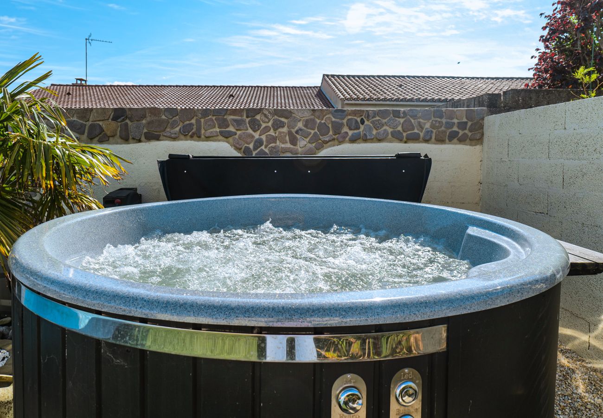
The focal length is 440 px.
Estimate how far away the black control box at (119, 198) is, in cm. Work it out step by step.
Endpoints: (102, 199), (141, 195)
Physical size ≈ 35.3 cm
Apparent size = √((141 − 102)² + (199 − 195)²) = 39 px
Depth = focal length × physical size ÷ apparent size = 440 × 35.3 ÷ 39 = 398.3 cm
